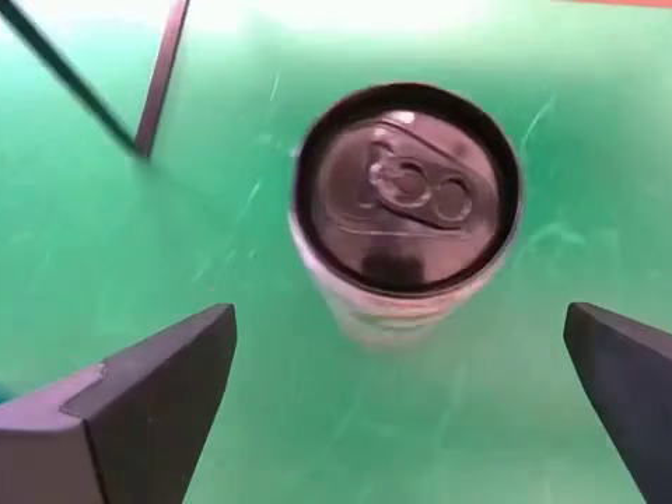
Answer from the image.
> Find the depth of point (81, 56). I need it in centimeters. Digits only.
31.6
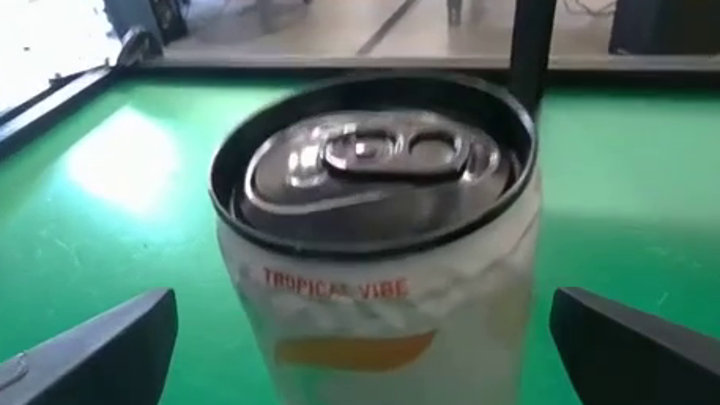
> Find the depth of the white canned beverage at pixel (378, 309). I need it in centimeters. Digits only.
8.0
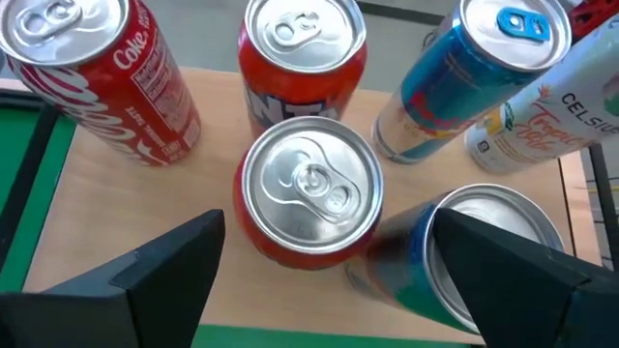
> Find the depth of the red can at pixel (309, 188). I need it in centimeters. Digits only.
11.9
